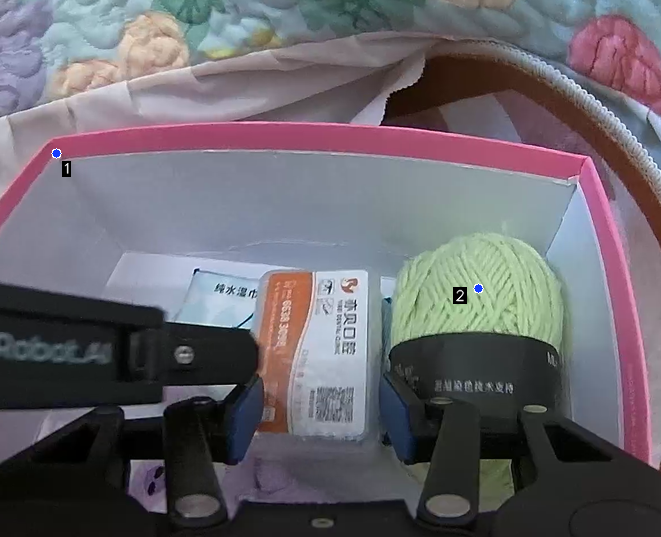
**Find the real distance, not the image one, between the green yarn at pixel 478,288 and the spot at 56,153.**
9.2 inches

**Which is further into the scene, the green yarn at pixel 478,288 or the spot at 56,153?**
The spot at 56,153

